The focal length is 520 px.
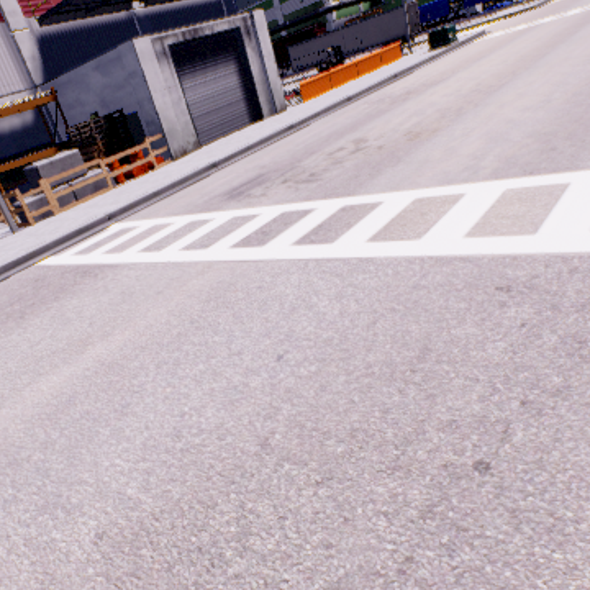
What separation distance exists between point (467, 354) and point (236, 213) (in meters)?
8.13

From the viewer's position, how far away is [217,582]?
3.09 m

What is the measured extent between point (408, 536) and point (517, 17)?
52279mm

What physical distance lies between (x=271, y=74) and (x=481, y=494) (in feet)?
91.8

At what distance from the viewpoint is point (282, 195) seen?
40.5 feet

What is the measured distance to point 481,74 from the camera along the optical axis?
21.3 metres

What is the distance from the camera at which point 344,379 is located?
4.84 m

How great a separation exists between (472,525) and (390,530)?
0.47 m

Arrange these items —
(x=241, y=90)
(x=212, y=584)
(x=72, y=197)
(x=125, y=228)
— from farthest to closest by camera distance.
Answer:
(x=241, y=90), (x=72, y=197), (x=125, y=228), (x=212, y=584)

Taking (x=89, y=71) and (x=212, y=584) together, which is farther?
(x=89, y=71)

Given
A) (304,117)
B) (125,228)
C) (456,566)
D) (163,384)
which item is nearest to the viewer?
(456,566)

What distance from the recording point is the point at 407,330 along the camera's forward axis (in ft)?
17.6

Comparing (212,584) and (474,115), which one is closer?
(212,584)

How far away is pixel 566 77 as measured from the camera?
51.1 feet

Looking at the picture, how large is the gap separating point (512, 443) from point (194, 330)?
4160 mm

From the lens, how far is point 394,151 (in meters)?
13.3

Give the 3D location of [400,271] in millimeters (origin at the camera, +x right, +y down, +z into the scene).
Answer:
(1263, -262, 6736)

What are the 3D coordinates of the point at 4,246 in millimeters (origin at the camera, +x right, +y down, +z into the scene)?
(-9119, -1491, 15603)

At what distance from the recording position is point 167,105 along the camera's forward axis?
22738mm

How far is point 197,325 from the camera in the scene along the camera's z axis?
22.4 feet

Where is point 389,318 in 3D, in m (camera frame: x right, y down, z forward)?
(0.96, 0.28, 5.69)

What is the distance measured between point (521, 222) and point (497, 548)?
5.11m
